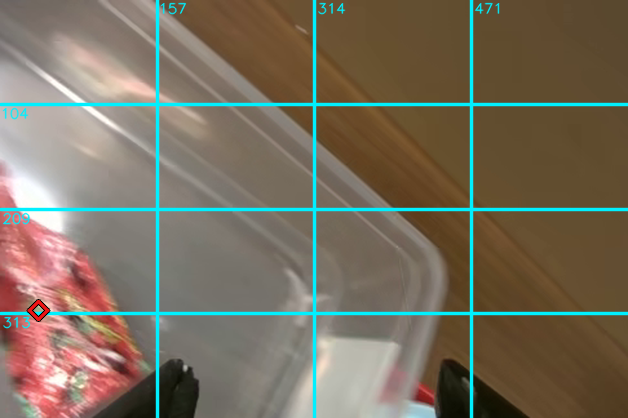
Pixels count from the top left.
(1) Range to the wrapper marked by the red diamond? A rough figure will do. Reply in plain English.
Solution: The depth is 21 centimetres.
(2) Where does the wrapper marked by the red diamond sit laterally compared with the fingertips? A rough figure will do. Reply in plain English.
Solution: From here, 14 centimetres left.
